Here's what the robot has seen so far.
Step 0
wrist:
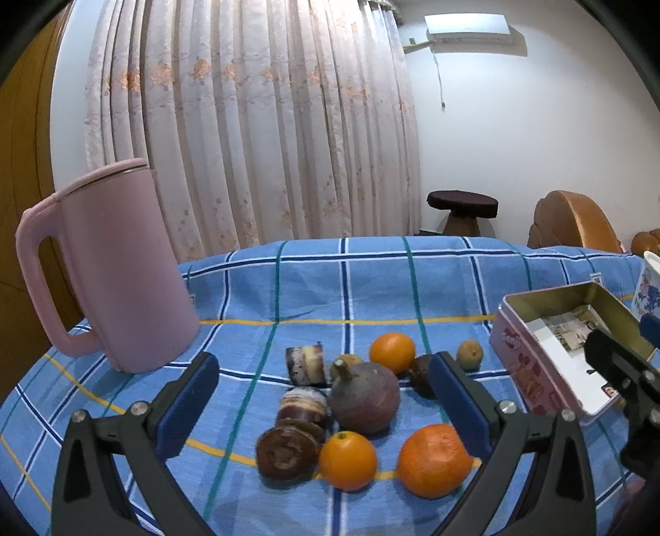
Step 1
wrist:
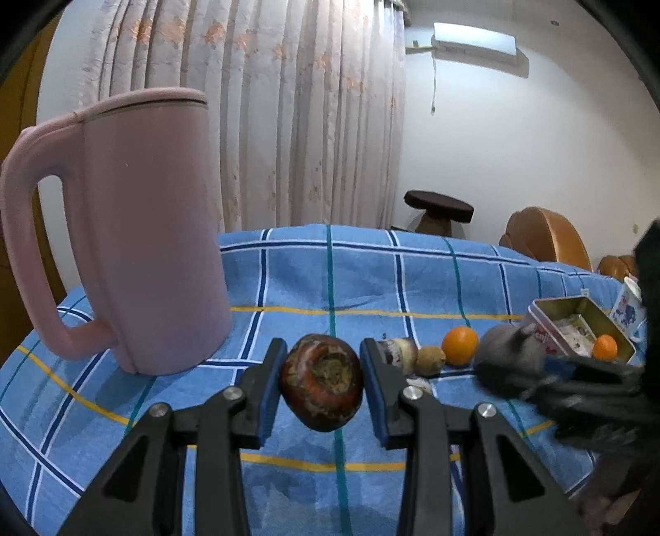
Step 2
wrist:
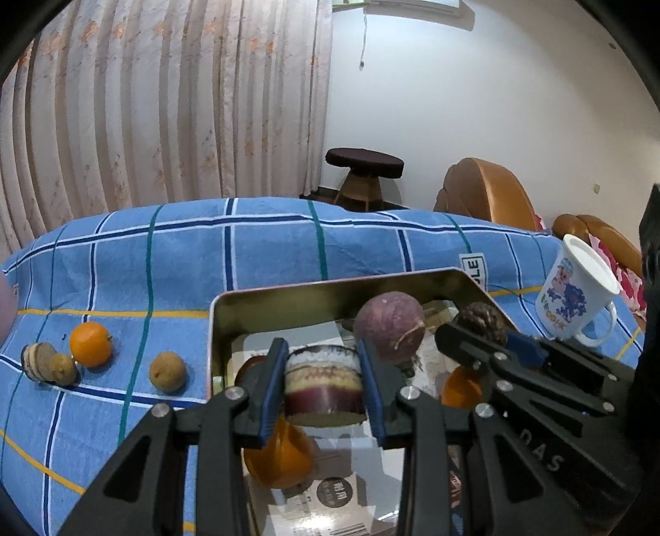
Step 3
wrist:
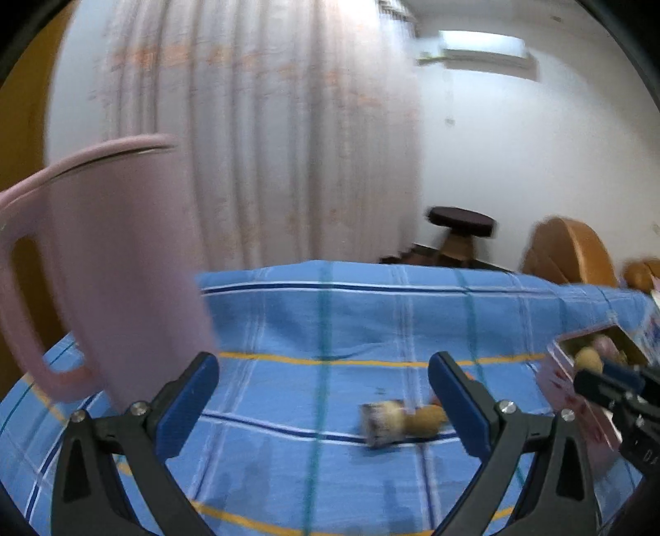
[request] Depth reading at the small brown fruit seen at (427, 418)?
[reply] Close to 15 centimeters.
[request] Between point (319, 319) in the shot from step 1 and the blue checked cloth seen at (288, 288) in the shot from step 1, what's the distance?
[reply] Somewhere around 5 centimeters.
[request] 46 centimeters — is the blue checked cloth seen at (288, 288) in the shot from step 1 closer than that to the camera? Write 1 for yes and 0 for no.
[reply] 1
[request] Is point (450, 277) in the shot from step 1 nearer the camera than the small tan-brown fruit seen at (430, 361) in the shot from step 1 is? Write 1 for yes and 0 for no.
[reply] 0
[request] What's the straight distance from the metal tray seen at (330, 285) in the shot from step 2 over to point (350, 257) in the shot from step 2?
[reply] Around 5 centimeters, point to point.
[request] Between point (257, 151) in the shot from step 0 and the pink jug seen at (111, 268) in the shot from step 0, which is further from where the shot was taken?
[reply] Point (257, 151) in the shot from step 0 is further away.
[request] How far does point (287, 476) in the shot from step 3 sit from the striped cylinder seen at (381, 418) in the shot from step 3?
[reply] The distance is about 7 centimeters.
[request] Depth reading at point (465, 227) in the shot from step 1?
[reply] Its depth is about 223 centimeters.
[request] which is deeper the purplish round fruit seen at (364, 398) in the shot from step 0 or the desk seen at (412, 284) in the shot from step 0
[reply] Probably the desk.
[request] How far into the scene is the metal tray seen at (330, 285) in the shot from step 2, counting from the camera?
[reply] 17 centimeters or so.
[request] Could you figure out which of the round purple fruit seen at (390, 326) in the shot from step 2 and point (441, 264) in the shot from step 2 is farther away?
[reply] I'd go with point (441, 264) in the shot from step 2.
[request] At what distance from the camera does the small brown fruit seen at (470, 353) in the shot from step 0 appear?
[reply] Somewhere near 18 centimeters.
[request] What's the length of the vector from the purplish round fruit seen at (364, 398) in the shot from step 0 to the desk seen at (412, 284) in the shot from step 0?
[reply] They're about 16 centimeters apart.
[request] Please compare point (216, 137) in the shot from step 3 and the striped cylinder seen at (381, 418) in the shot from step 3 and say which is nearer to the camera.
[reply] Closer: the striped cylinder seen at (381, 418) in the shot from step 3
